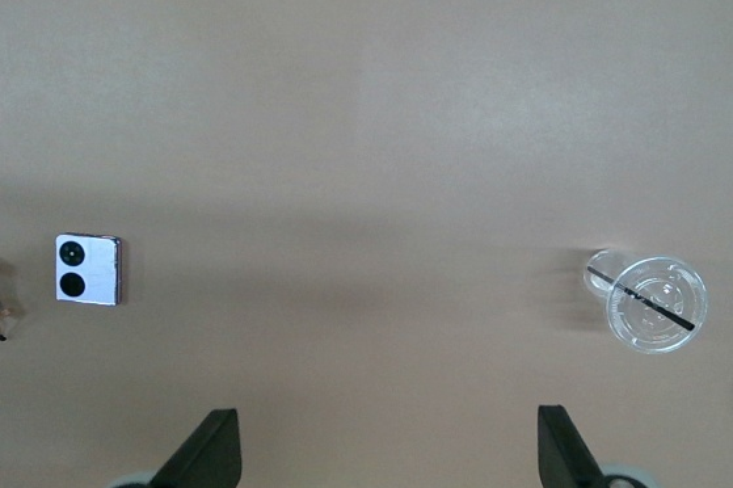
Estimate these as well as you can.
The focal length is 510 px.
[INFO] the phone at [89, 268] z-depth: 62.2 centimetres.
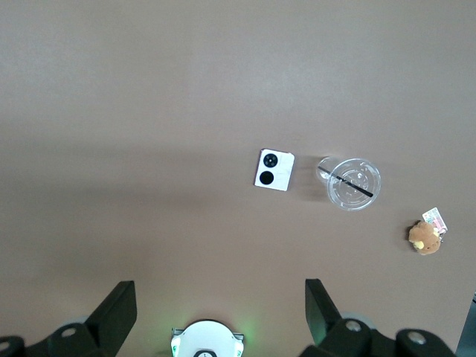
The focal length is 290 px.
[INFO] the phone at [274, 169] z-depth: 64.3 centimetres.
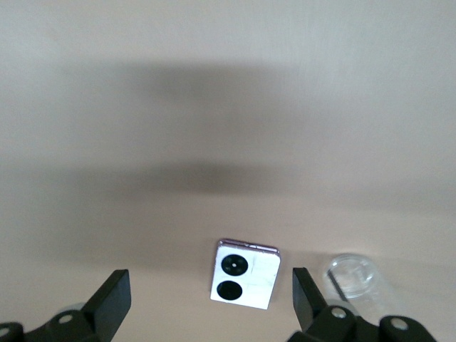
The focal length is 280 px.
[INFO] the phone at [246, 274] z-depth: 33.2 centimetres.
